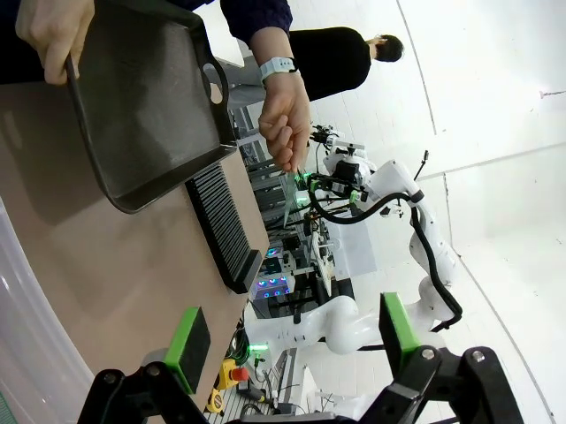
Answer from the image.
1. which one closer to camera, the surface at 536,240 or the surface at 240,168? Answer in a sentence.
Of the surface at 536,240 and the surface at 240,168, the camera is closer to the surface at 240,168.
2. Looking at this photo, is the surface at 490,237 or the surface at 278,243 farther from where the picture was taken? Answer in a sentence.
Of the surface at 490,237 and the surface at 278,243, the more remote from the camera is the surface at 490,237.
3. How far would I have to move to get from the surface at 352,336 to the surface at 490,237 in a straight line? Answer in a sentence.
A string stretched from the surface at 352,336 to the surface at 490,237 would measure 4.34m.
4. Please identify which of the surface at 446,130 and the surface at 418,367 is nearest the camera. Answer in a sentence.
Of the surface at 446,130 and the surface at 418,367, the one in front from the camera's view is the surface at 418,367.
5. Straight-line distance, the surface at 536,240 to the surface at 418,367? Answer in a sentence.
The direct distance between the surface at 536,240 and the surface at 418,367 works out to 5.07m.
